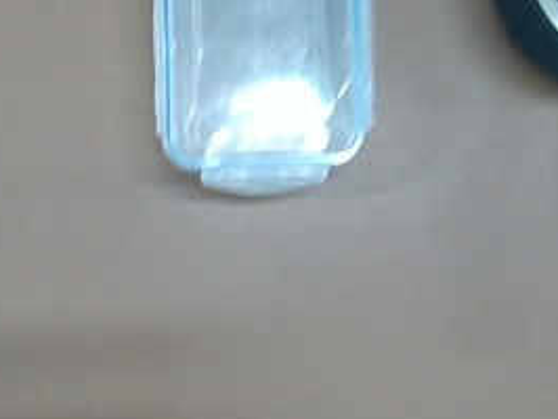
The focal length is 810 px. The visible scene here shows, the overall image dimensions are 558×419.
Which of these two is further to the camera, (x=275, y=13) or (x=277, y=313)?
(x=277, y=313)

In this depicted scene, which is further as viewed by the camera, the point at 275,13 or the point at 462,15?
the point at 462,15

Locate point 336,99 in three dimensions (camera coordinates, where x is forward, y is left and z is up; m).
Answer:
(0.546, -0.037, 0.072)

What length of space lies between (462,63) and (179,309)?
0.891ft

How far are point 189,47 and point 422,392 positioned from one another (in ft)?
0.97

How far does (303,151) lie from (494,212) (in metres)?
0.16

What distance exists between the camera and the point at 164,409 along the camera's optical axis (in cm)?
58.2

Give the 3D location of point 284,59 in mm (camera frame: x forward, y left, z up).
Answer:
(550, -2, 100)

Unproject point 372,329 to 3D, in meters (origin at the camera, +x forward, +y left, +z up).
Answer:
(0.594, -0.066, -0.087)

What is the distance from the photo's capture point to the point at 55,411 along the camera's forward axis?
578 millimetres

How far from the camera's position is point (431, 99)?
1.985ft

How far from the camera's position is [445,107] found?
60.6 centimetres

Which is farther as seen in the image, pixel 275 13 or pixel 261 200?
pixel 261 200

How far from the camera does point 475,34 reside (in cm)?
60.9

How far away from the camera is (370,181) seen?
600 millimetres

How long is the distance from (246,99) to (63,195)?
15.5 cm

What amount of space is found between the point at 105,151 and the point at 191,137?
8.5cm

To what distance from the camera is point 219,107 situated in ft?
1.79

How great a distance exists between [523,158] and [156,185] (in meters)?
0.27

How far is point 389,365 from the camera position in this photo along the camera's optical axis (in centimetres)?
59.3

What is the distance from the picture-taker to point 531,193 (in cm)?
60.7
